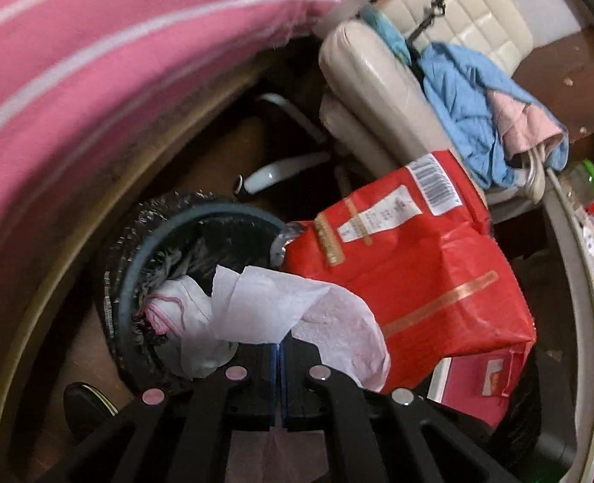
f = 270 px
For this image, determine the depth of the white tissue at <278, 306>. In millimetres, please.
108
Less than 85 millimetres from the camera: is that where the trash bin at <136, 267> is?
No.
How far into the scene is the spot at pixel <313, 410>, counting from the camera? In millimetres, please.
64
